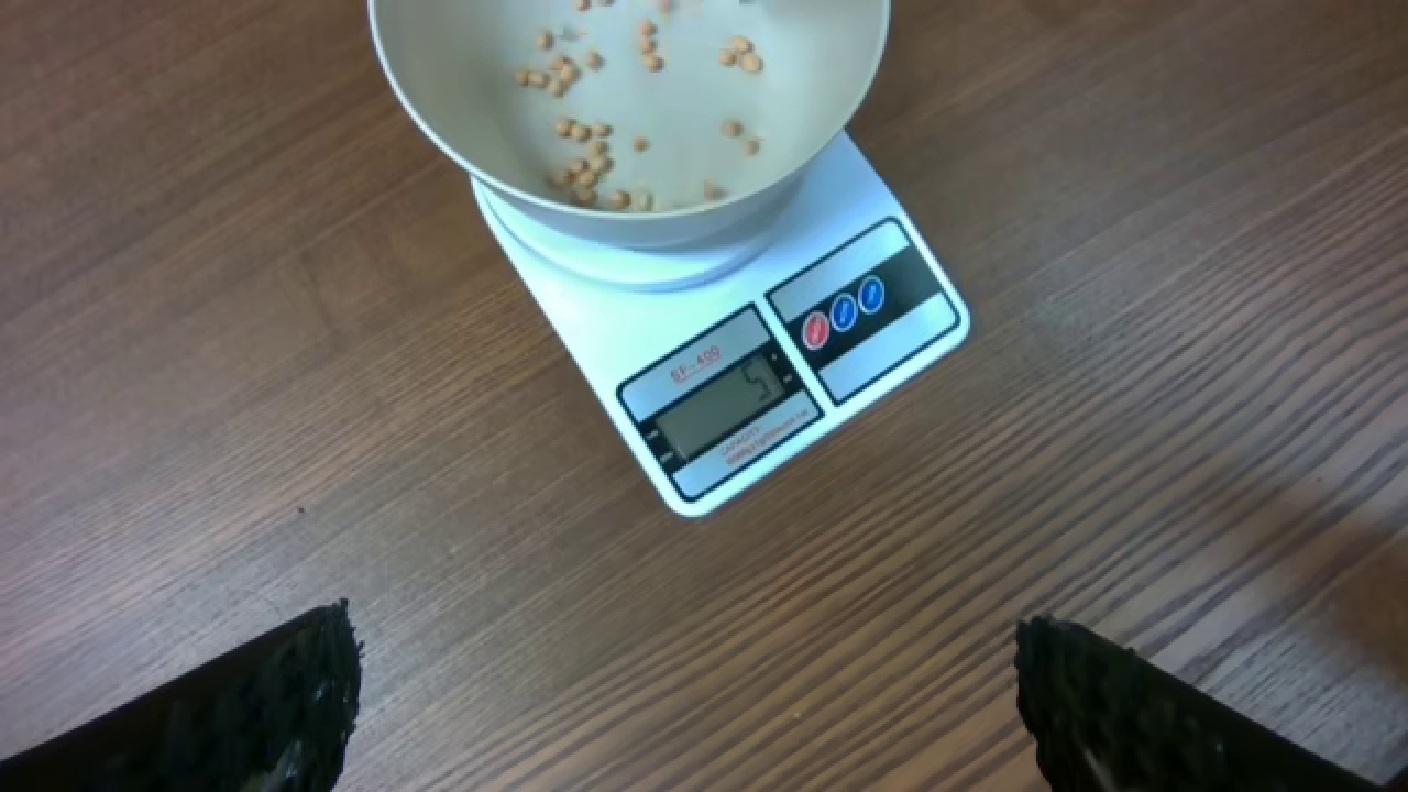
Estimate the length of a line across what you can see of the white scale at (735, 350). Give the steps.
Physical size ~ 15.0 cm
Opposite edges: (575, 358), (872, 169)
Apparent size = sqrt((872 - 575)**2 + (358 - 169)**2) = 352 px
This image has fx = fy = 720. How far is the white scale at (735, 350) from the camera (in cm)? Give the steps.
Depth = focal length * physical size / apparent size = 720 * 15.0 / 352 = 30.7 cm
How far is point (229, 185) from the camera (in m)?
0.317
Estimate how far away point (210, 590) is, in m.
0.286
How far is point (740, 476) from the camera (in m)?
0.288
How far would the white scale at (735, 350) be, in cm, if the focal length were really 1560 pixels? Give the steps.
Depth = focal length * physical size / apparent size = 1560 * 15.0 / 352 = 66.5 cm
